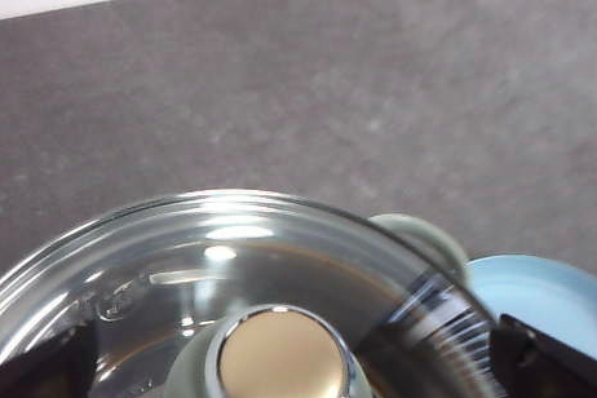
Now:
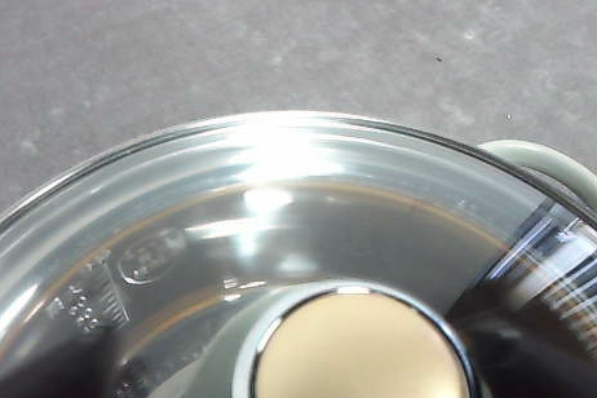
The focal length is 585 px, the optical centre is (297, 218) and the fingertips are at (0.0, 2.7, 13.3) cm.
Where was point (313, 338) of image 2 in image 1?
[257, 336]
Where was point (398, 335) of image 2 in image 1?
[307, 337]
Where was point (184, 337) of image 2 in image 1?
[145, 367]
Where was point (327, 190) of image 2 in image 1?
[261, 249]
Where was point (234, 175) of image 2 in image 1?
[191, 235]
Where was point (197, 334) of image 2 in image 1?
[155, 365]
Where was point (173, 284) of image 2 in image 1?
[137, 321]
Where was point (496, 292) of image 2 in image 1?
[394, 334]
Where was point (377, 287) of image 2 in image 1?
[297, 309]
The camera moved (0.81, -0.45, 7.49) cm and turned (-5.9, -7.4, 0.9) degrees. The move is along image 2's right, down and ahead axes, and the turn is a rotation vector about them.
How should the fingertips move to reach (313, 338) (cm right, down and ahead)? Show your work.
Same point in image 1: (257, 336)
Lens distortion: small
Corrected for the turn = (257, 336) rotated by (5.9, 7.4, -0.9) degrees = (334, 274)
Parallax in y = 274 - 338 = -64 px
Pixels from centre = 274 - 218 = 56 px
Depth = (focal length * move down - pixels from centre * move ahead) / parallax = (585 * (-0.45) - 56 * 7.49) / (-64) = (-263.25 - 419.44) / (-64) = -682.69 / (-64) = 10.7 cm
Right of the camera = (x - centre x) * depth / focal length = (313 - 297) * 10.7 / 585 = 0.3 cm
Down from the camera = (y - centre y) * depth / focal length = (338 - 218) * 10.7 / 585 = 2.2 cm
Offset = (right, down, depth) - fingertips = (0.3, 2.2, 10.7) - (0.0, 2.7, 13.3) = (0.3, -0.5, -2.6) cm
Between the fingers? maybe
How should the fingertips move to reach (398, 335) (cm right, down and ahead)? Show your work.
Same point in image 1: (307, 337)
Lens distortion: small
Corrected for the turn = (307, 337) rotated by (5.9, 7.4, -0.9) degrees = (384, 275)
Parallax in y = 275 - 335 = -60 px
Pixels from centre = 275 - 218 = 57 px
Depth = (focal length * move down - pixels from centre * move ahead) / parallax = (585 * (-0.45) - 57 * 7.49) / (-60) = (-263.25 - 426.93) / (-60) = -690.18 / (-60) = 11.5 cm
Right of the camera = (x - centre x) * depth / focal length = (398 - 297) * 11.5 / 585 = 2.0 cm
Down from the camera = (y - centre y) * depth / focal length = (335 - 218) * 11.5 / 585 = 2.3 cm
Offset = (right, down, depth) - fingertips = (2.0, 2.3, 11.5) - (0.0, 2.7, 13.3) = (2.0, -0.4, -1.8) cm
Between the fingers? yes
